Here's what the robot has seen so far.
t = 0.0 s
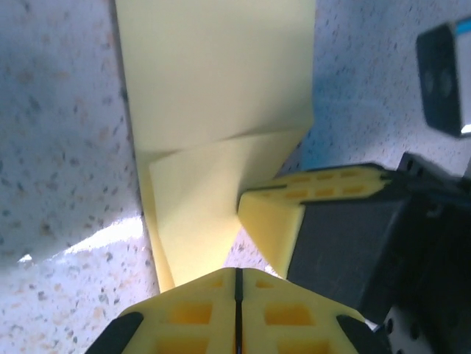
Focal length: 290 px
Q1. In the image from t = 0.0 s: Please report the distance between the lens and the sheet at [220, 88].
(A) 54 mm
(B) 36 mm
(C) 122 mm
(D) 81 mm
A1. C

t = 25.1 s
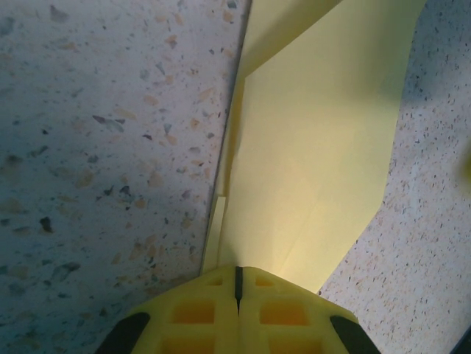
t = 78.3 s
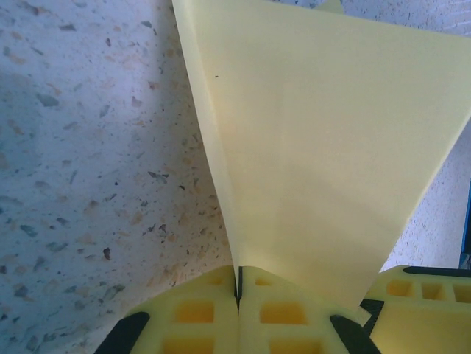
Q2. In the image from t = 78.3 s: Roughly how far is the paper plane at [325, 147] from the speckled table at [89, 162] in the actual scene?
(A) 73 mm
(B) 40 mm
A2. A

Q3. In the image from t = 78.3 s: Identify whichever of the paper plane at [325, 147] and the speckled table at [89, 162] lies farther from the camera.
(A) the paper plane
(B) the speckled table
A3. A

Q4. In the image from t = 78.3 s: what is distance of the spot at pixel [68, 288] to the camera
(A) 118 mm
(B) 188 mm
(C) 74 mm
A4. C

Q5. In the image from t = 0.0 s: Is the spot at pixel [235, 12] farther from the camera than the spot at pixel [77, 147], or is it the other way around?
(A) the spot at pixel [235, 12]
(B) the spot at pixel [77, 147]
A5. A

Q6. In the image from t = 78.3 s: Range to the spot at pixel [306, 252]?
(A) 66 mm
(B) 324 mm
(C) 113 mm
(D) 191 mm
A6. C

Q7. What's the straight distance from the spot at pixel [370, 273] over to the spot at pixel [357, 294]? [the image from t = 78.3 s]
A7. 12 mm

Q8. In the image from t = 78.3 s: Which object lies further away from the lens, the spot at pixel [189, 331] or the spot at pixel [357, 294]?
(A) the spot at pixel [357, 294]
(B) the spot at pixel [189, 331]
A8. A

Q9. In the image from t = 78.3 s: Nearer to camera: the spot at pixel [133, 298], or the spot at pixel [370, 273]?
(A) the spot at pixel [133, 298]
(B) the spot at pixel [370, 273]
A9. A

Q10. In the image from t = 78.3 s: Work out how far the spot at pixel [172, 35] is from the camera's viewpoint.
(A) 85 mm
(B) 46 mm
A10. A

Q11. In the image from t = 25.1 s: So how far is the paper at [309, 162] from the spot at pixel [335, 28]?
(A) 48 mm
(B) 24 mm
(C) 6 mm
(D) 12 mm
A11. A

